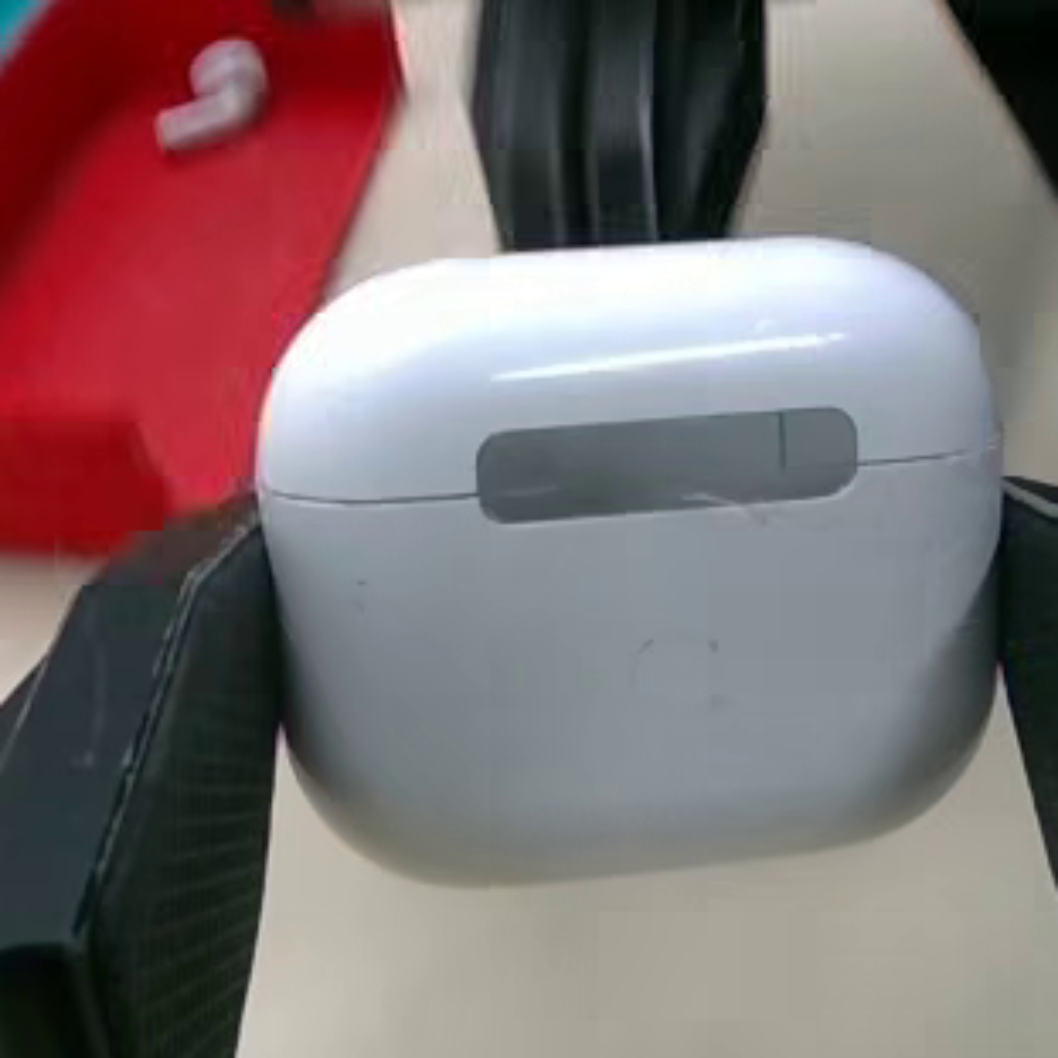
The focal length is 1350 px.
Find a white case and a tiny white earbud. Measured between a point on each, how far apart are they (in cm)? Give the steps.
White case: pixel (631, 525), depth: about 8.7 cm
Tiny white earbud: pixel (229, 79), depth: about 35.5 cm
Difference in the image plane: about 12.5 cm
Depth difference = 35.5 - 8.7 = 26.8 cm
Total distance = sqrt(difference in the image plane^2 + depth difference^2) = sqrt(12.5^2 + 26.8^2) = 29.6 cm
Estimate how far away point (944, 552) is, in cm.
8.8
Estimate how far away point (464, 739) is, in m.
0.09
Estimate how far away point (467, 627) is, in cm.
8.8
